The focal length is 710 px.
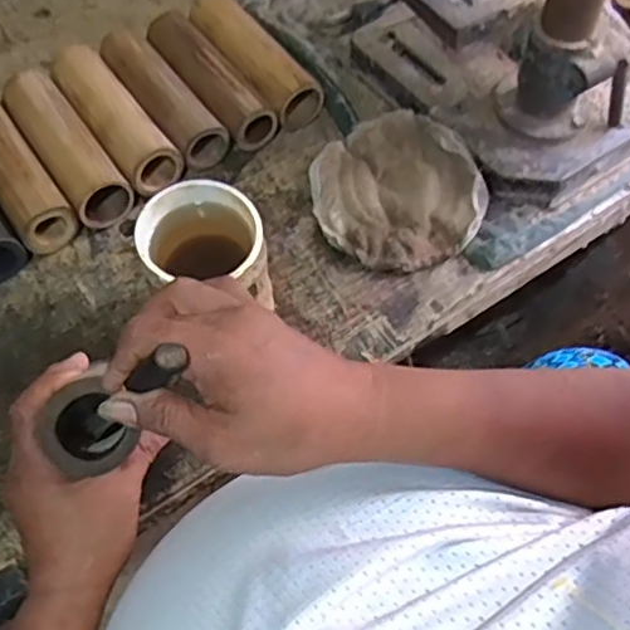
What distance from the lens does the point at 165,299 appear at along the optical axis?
0.378 metres

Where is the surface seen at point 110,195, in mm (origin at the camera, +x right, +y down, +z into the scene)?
(-198, -113, 688)

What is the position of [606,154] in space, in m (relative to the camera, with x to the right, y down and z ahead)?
(0.264, -0.144, 0.661)

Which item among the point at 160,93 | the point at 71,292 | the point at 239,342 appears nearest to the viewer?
the point at 239,342

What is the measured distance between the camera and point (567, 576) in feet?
0.955

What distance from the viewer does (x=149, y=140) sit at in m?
0.667

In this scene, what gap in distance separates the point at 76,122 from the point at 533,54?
1.382ft

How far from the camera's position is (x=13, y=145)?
66.7 cm

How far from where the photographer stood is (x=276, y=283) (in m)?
0.655

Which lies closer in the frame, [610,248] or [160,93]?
[160,93]

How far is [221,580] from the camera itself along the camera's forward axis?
34.8 cm

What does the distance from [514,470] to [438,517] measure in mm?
47

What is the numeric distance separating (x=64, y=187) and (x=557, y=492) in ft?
1.668

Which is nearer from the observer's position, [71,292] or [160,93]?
[71,292]

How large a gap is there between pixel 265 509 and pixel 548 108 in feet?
1.524

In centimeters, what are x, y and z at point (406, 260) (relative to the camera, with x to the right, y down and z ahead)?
(8.3, -4.7, 65.5)

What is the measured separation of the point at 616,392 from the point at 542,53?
0.361 meters

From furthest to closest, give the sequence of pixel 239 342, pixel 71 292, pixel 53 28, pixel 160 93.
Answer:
1. pixel 53 28
2. pixel 160 93
3. pixel 71 292
4. pixel 239 342

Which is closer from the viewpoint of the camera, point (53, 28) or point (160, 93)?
point (160, 93)

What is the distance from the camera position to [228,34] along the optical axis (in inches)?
29.98

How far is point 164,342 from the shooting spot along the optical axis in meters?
0.330

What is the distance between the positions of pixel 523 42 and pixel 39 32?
1.791ft

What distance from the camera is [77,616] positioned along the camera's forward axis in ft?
1.330
